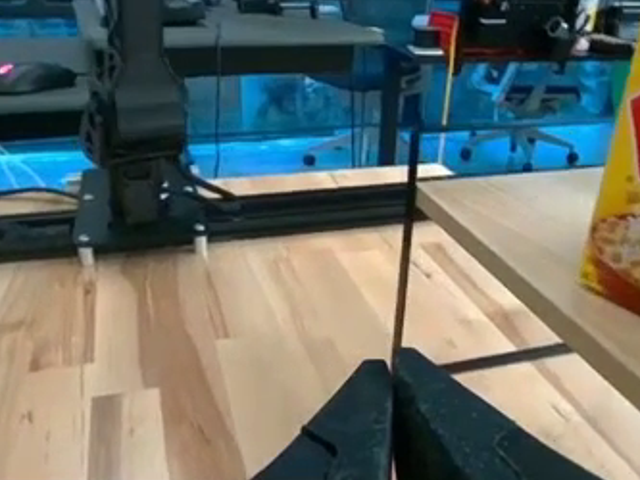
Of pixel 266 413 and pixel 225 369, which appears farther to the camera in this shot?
pixel 225 369

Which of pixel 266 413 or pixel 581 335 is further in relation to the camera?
pixel 266 413

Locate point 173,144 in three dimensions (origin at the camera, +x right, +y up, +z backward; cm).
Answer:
(-13.6, 8.9, -58.9)

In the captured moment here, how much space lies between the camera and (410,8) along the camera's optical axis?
134.26 inches

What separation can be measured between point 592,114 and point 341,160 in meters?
1.46

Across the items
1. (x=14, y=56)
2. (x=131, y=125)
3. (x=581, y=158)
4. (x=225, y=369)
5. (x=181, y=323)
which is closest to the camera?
(x=225, y=369)

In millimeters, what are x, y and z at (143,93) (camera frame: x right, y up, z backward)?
(-151, 126, -543)

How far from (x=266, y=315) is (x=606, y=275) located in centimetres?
31.4

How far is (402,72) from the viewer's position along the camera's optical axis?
8.480 ft

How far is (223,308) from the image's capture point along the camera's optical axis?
52.4 centimetres

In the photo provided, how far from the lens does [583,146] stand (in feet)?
11.21

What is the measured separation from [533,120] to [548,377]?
3195mm

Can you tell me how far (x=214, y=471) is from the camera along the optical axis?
0.36 metres

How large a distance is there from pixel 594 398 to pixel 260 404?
0.23 m

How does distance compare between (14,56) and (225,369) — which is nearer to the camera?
(225,369)

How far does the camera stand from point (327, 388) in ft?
1.42

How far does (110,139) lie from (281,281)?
19.7 cm

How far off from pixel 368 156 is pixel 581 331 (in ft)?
9.40

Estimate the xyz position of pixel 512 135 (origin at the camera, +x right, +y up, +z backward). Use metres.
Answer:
(1.039, 0.564, -3.353)

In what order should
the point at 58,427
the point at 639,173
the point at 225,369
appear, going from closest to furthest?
the point at 639,173 < the point at 58,427 < the point at 225,369

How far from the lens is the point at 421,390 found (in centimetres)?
8.4

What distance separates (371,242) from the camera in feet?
2.12

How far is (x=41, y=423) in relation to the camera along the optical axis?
0.39 metres
